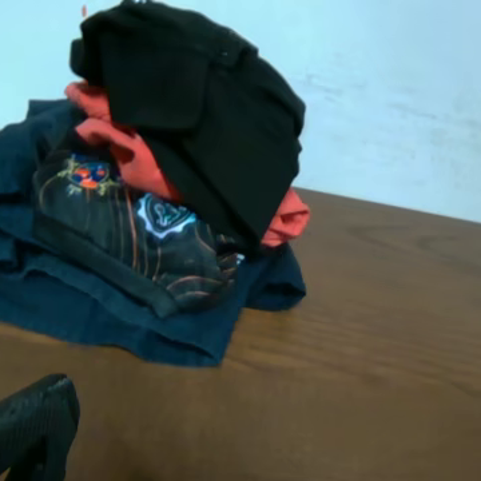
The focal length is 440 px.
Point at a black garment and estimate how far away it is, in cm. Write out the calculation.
Location: (214, 107)
Opposite edges: (151, 150), (257, 56)
Apparent size = √((257 - 151)² + (150 - 56)²) = 142 px
Real size ≈ 11.0 cm
Distance = focal length · real size / apparent size = 440 · 11.0 / 142 = 34.1 cm
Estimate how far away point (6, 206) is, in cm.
30.6
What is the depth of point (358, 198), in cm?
63.8
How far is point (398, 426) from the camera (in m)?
0.310
